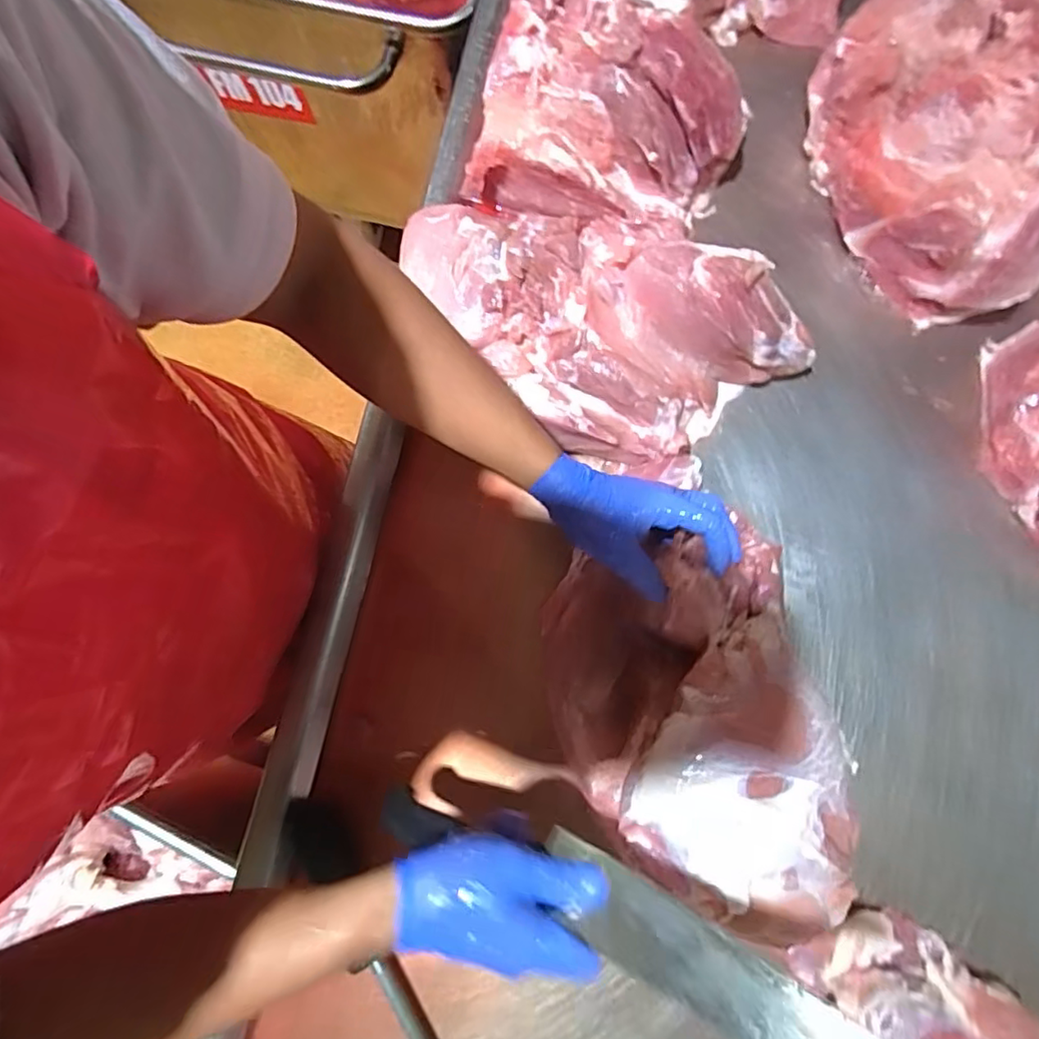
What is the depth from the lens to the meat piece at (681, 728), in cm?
46.1
